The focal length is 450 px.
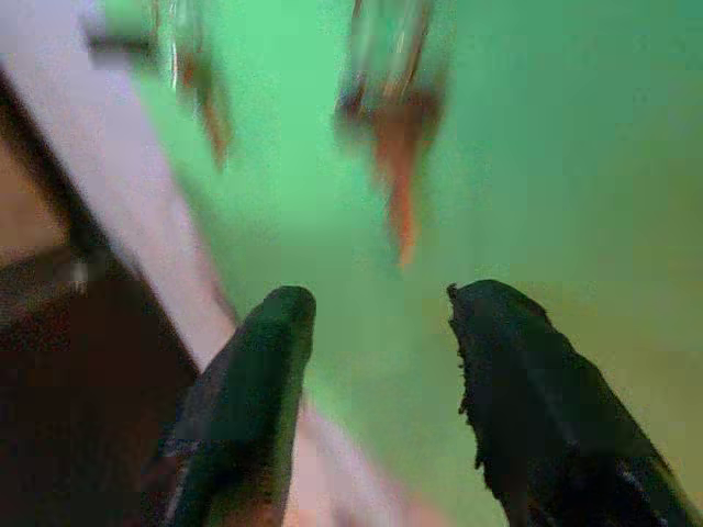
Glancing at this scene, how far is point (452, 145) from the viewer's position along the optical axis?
106 millimetres

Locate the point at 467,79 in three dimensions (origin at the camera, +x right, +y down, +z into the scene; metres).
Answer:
(0.025, -0.038, 0.094)

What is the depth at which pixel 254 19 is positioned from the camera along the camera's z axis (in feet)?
0.44

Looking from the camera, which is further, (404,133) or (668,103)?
(404,133)

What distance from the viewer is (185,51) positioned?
0.17m

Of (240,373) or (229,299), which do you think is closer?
(240,373)

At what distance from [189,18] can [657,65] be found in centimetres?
15.4

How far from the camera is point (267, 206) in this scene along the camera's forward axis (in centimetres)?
20.4

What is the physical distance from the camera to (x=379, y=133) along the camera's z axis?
0.12 m

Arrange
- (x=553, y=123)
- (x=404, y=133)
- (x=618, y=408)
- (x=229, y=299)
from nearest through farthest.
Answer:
1. (x=618, y=408)
2. (x=553, y=123)
3. (x=404, y=133)
4. (x=229, y=299)

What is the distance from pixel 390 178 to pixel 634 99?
59 millimetres

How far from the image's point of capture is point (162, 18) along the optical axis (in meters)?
0.18

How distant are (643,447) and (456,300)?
0.04 m

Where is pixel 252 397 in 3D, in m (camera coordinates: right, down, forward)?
(-0.014, 0.020, 0.062)

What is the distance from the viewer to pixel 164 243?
41.7 cm

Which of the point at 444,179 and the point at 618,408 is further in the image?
the point at 444,179

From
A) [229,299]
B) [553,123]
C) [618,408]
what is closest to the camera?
[618,408]

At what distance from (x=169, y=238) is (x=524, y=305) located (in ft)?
1.17

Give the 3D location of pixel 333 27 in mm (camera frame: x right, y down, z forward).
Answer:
(-4, -58, 112)

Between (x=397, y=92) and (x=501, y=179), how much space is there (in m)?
0.03

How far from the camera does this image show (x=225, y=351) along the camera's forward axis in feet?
0.23

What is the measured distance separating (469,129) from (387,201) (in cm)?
3.6

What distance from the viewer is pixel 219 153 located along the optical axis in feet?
0.68
